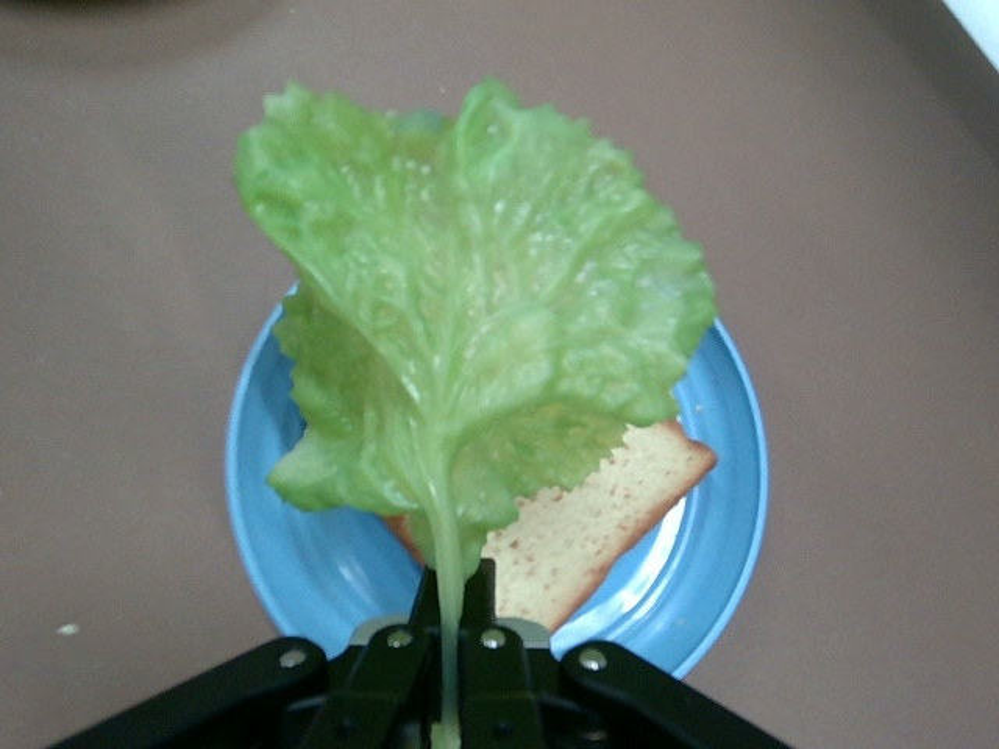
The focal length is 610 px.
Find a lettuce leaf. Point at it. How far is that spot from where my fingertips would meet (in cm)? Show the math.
Where the fingertips would meet: pixel (463, 597), depth ~ 16.4 cm
Lettuce leaf: pixel (469, 298), depth ~ 12.9 cm
Ahead = object depth - fingertip depth = 12.9 - 16.4 = -3.5 cm
Right of the fingertips ~ 0.3 cm
Down from the fingertips ~ -7.6 cm
Straight-line distance = sqrt(ahead**2 + right**2 + down**2) = sqrt((-3.5)**2 + 0.3**2 + (-7.6)**2) = 8.4 cm
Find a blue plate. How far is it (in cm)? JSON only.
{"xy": [726, 453], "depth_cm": 24.5}
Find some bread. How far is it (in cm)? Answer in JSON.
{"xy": [587, 525], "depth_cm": 22.2}
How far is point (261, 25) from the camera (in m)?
0.282
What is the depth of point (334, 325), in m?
0.138
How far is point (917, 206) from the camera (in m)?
0.326
